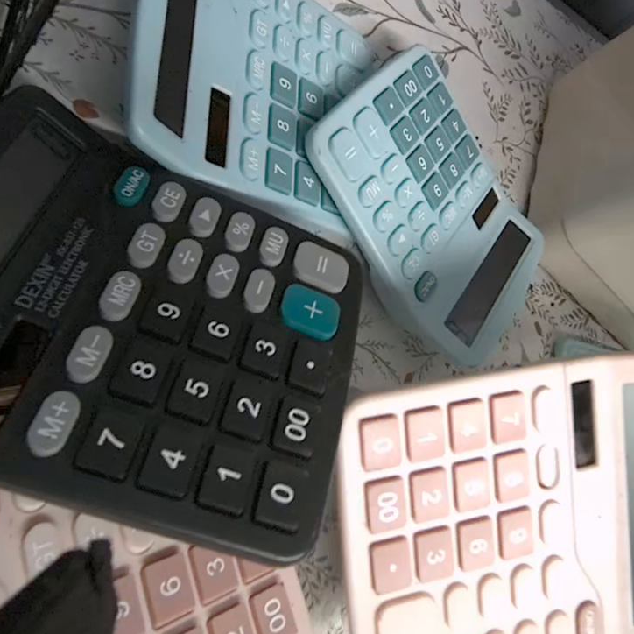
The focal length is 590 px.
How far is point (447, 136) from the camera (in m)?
0.34
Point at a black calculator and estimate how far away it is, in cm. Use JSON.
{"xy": [78, 328], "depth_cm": 17.8}
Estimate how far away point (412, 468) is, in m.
0.21
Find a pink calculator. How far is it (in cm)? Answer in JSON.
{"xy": [521, 486], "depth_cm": 21.2}
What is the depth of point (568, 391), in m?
0.22
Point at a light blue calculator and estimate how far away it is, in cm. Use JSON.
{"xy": [451, 249], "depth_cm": 32.9}
